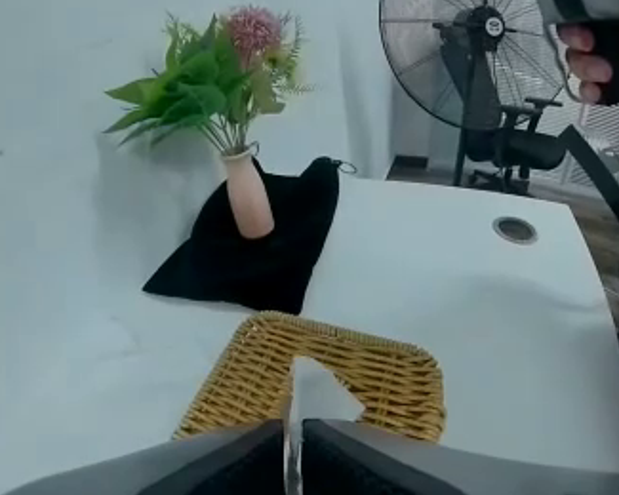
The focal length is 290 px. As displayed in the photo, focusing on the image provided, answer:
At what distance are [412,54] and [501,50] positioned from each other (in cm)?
36.2

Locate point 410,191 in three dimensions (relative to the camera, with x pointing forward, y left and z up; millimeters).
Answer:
(488, -174, 98)

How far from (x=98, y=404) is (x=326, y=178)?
0.475m

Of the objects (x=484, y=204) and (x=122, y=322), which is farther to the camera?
(x=484, y=204)

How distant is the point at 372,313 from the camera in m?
0.301

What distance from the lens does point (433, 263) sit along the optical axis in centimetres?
34.9

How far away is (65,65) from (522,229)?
24.63 inches

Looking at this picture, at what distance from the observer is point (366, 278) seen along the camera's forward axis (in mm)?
340

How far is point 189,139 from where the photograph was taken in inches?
16.82

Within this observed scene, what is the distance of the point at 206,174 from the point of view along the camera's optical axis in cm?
47.2

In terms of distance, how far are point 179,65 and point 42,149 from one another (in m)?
0.172

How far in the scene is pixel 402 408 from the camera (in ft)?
0.439

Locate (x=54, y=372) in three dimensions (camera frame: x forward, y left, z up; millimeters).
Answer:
(252, 310, -146)

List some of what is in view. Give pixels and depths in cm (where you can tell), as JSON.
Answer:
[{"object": "fan", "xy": [473, 16]}, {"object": "tissue", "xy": [309, 400]}, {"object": "box", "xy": [387, 377], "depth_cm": 14.7}]

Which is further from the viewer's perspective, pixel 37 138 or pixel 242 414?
pixel 37 138

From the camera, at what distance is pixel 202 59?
26.0 centimetres

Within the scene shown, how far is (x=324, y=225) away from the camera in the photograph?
42.5 cm

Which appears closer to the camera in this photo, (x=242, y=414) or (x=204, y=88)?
(x=242, y=414)
